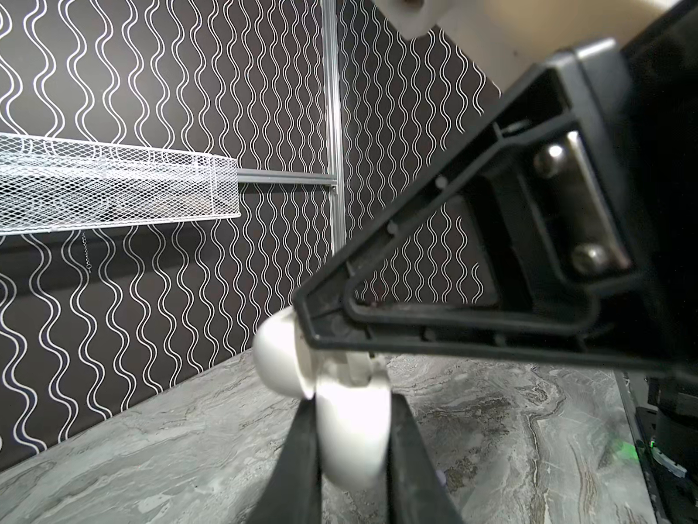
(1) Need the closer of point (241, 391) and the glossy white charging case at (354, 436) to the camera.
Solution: The nearer one is the glossy white charging case at (354, 436).
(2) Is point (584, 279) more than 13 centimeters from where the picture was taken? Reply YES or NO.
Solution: NO
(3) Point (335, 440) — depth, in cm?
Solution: 7 centimeters.
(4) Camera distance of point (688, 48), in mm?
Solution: It's about 49 millimeters away.
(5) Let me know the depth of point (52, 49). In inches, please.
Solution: Roughly 18 inches from the viewpoint.
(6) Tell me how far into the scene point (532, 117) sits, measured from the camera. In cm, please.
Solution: Around 6 centimeters.
